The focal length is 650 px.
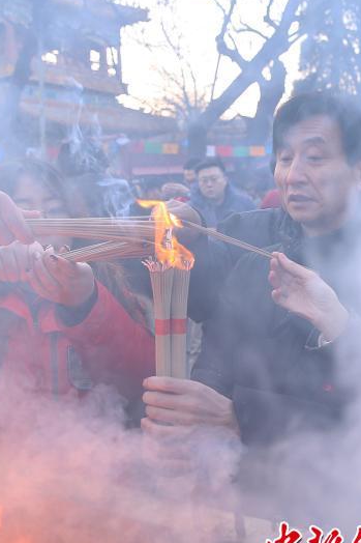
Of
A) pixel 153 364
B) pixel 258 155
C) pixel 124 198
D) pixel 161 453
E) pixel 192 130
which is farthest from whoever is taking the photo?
pixel 258 155

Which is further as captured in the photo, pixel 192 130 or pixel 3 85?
pixel 3 85

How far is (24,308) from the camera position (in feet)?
7.26

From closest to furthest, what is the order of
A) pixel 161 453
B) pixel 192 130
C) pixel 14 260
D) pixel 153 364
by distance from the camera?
pixel 161 453, pixel 14 260, pixel 153 364, pixel 192 130

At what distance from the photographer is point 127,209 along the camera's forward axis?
2.85m

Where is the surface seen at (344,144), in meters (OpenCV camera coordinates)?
(0.52, -0.40, 2.05)

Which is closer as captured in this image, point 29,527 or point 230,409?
point 230,409

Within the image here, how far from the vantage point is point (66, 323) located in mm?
2047

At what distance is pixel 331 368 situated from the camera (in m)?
1.68

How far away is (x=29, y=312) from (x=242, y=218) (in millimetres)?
909

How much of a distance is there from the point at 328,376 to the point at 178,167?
74.5 ft

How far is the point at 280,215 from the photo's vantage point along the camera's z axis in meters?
2.43

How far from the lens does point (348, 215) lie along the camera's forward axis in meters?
2.04

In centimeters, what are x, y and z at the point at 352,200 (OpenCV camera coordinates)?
(54, -22, 205)

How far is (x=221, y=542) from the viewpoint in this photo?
187cm

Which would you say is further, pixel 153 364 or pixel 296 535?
pixel 153 364

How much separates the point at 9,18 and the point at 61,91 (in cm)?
470

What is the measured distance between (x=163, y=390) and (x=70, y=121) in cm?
1866

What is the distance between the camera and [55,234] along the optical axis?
1.48 metres

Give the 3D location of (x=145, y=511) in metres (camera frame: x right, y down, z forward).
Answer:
(-0.10, 0.68, 1.90)

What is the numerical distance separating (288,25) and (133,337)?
258 inches

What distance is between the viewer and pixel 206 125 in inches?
601

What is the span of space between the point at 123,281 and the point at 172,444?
95cm
